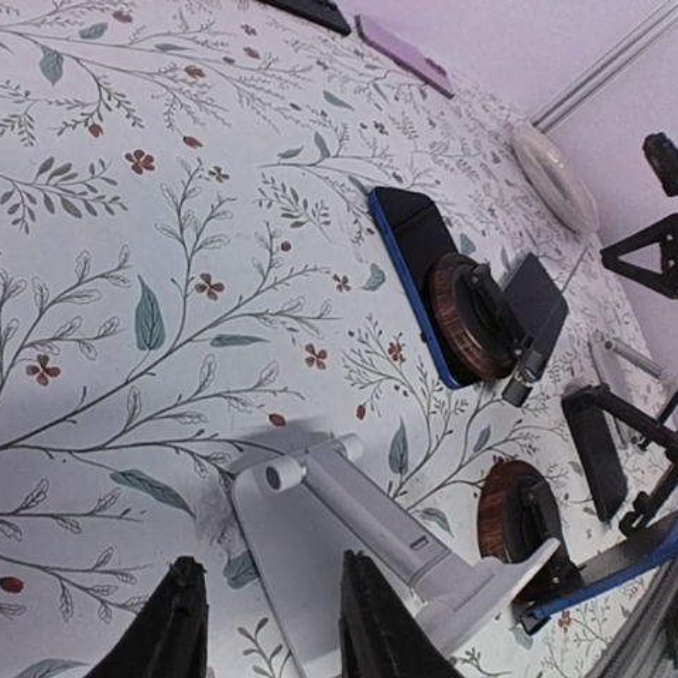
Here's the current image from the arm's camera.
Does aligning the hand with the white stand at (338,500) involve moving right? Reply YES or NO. YES
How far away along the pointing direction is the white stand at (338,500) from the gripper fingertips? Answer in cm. 6.1 cm from the fingertips.
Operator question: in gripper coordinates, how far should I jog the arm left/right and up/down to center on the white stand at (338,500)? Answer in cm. The gripper should go 2.3 cm to the right and 3.8 cm down.
